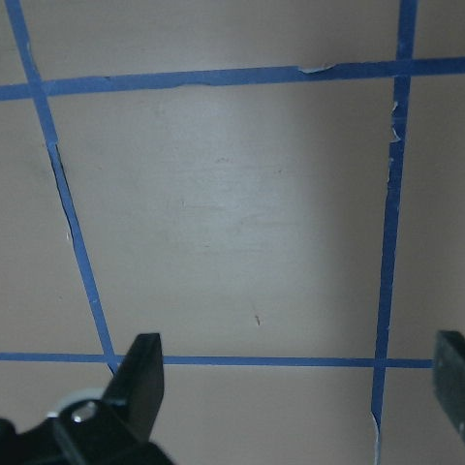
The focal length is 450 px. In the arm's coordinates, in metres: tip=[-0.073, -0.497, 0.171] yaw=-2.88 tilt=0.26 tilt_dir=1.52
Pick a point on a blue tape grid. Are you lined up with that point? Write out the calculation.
Blue tape grid: pixel (387, 243)
Going straight down, the gripper lands at: (305, 178)
Error right in the image ≈ 0.060 m
Error up in the image ≈ -0.050 m
Image right, in the arm's axes = (cos(yaw), sin(yaw)) = (cos(-2.88), sin(-2.88)) = (-0.966, -0.259)
Image up, in the arm's axes = (-sin(yaw), cos(yaw)) = (0.259, -0.966)
Move = error right · image right + error up · image up = 0.060 · (-0.966, -0.259) + (-0.050) · (0.259, -0.966) = (-0.071, 0.033) m
Goal = tip + move = (-0.073, -0.497) + (-0.071, 0.033) = (-0.144, -0.464) m
Distance to move = √((-0.071)² + 0.033²) = 0.078 m
Lined up (within 0.02 m)? 0.078 ≥ 0.02, so no
